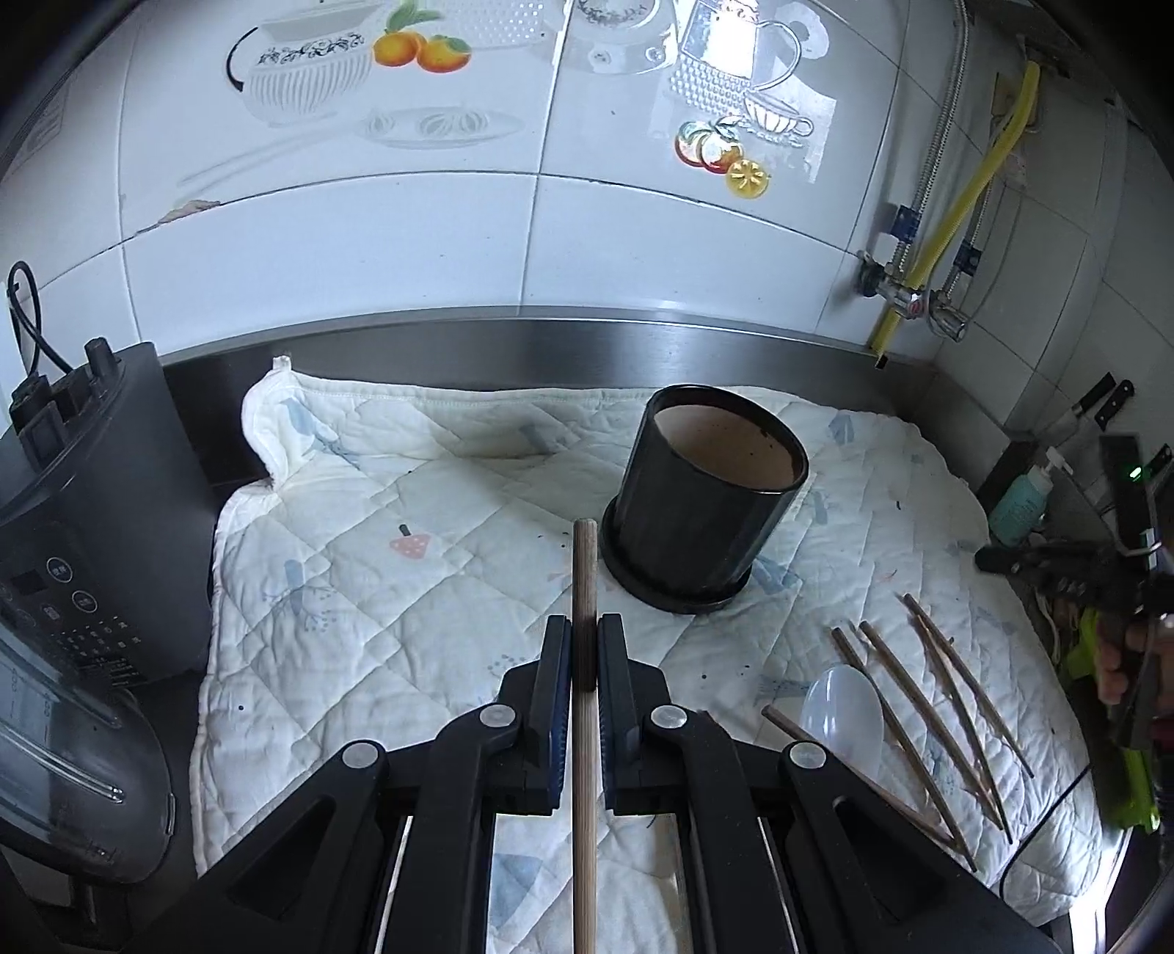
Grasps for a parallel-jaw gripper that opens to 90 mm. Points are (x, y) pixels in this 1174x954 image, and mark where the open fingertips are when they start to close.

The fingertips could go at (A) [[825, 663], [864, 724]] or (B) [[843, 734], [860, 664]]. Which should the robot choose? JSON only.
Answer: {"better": "B", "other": "slips"}

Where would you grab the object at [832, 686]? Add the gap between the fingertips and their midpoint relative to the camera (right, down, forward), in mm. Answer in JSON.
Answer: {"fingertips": [[803, 671], [889, 718]], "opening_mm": 81, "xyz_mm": [178, 127, 251]}

